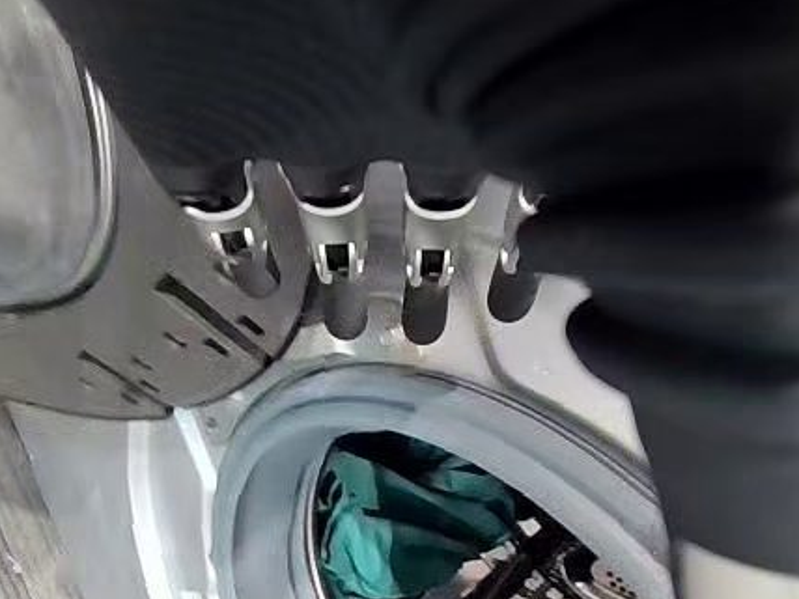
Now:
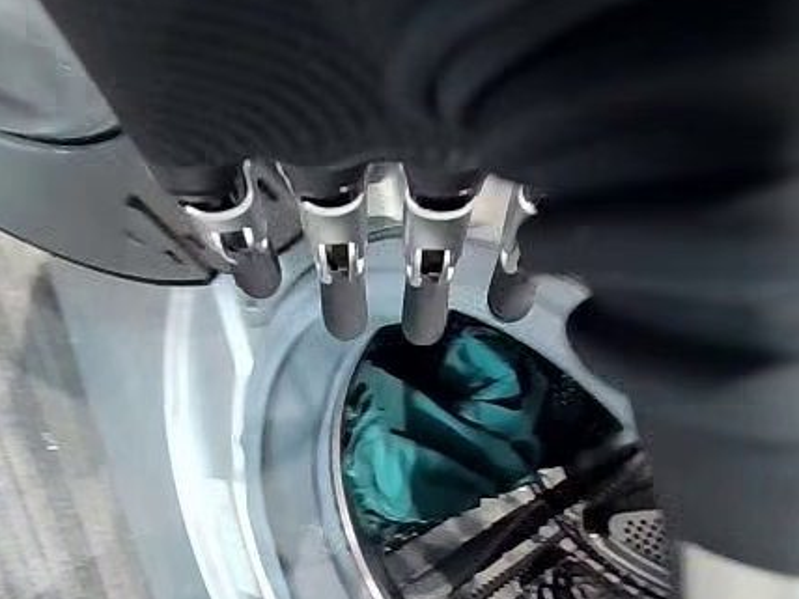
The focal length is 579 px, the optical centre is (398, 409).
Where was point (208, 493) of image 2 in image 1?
out of view
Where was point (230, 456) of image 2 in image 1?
[204, 569]
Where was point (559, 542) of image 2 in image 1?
[545, 593]
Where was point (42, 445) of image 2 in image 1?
[5, 568]
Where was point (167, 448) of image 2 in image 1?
[137, 562]
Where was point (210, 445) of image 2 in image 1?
[181, 557]
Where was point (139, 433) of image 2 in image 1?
[106, 548]
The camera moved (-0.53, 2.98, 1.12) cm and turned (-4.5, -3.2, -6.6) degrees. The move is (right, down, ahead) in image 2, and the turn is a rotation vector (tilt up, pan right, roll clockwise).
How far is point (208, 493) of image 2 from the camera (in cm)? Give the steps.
In image 1: out of view, so can't triangulate
Estimated depth ≈ 44.1 cm
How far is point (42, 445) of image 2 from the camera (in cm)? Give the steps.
In image 1: (5, 568)
Lens distortion: small
Corrected for the turn = (5, 568) rotated by (4.5, 3.2, 6.6) degrees = (44, 474)
Shift in y = 474 - 445 = 29 px
Pixels from centre = 474 - 409 = 65 px
Depth = (focal length * move down - pixels from centre * move ahead) / shift = (579 * 2.98 - 65 * 1.12) / 29 = (1725.42 - 72.8) / 29 = 1652.62 / 29 = 57.0 cm
